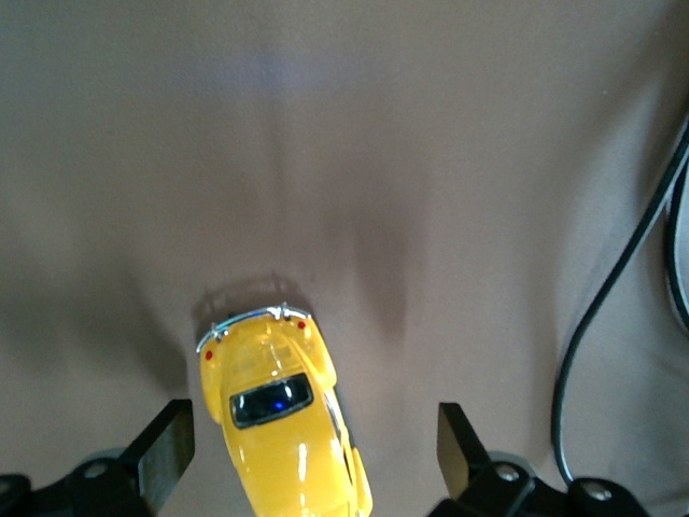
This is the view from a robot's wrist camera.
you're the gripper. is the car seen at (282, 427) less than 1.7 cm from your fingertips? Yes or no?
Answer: No.
